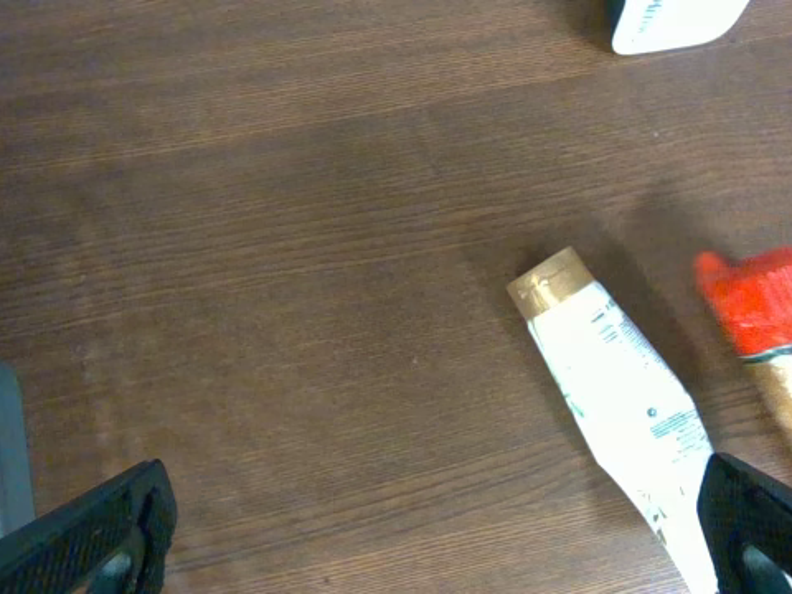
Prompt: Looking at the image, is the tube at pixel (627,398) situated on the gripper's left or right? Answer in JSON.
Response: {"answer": "right"}

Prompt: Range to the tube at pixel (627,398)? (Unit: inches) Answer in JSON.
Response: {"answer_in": 12.0}

